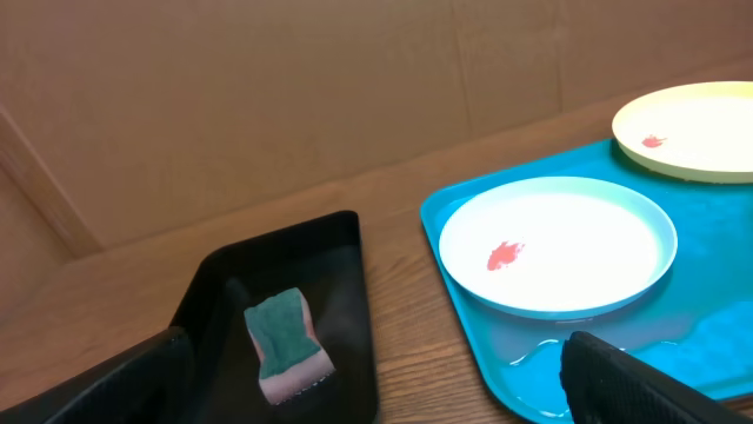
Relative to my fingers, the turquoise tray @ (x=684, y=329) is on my right.
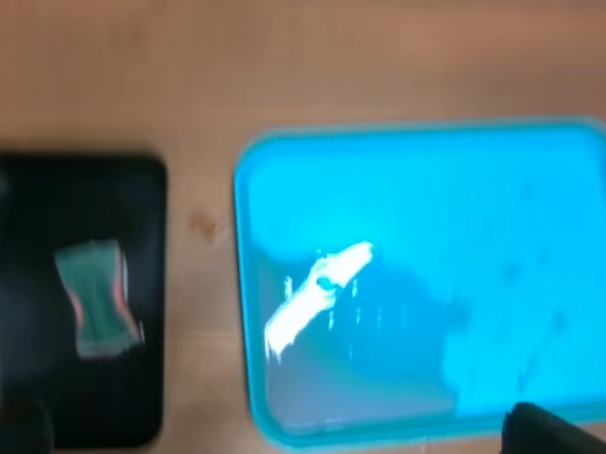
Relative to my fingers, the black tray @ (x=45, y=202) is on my left.
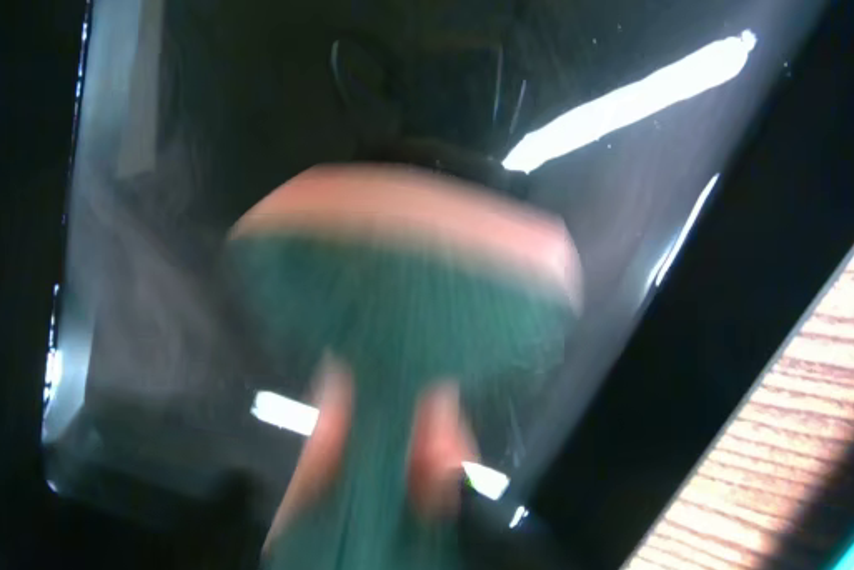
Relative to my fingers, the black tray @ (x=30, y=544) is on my left.
